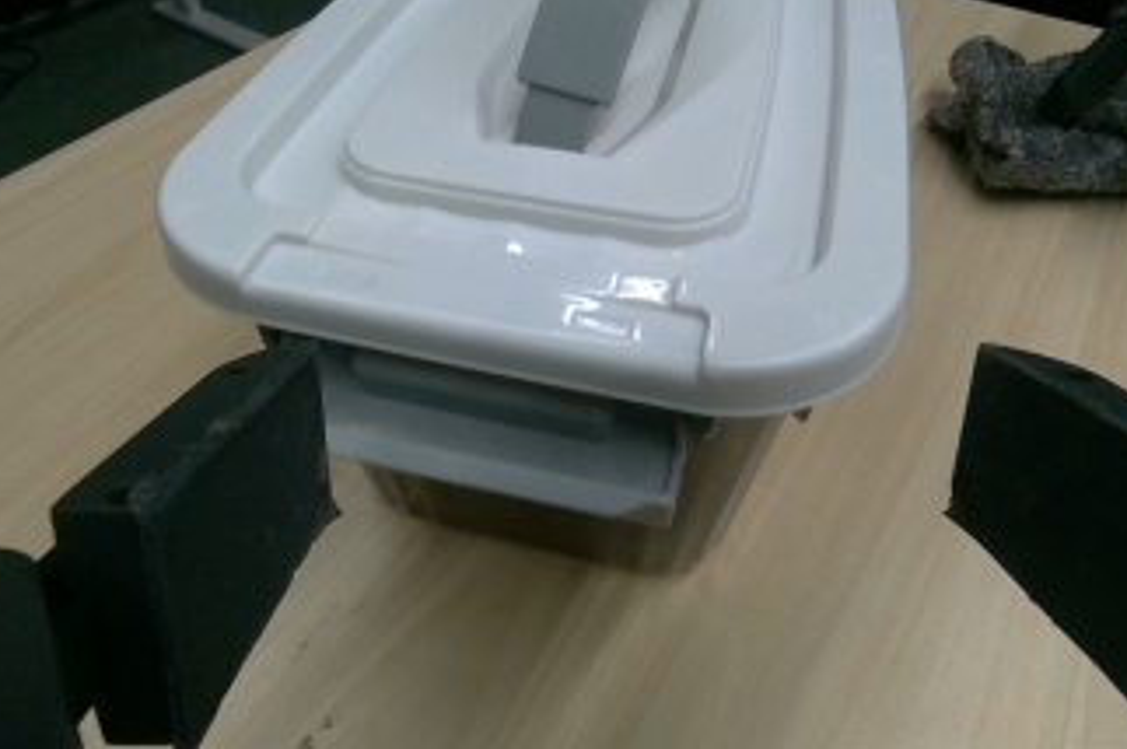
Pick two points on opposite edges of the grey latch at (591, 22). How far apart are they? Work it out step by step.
Real span ~ 2.6 cm
Endpoints: (539, 2), (636, 40)
Apparent span = sqrt((636 - 539)**2 + (40 - 2)**2) = 104 px
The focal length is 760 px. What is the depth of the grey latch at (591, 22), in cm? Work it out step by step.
Depth = focal length * real span / apparent span = 760 * 2.6 / 104 = 19.0 cm
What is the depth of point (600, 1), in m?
0.181
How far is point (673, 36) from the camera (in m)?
0.221
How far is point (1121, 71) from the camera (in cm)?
35.5
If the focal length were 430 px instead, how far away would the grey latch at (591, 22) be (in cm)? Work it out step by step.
Depth = focal length * real span / apparent span = 430 * 2.6 / 104 = 10.8 cm
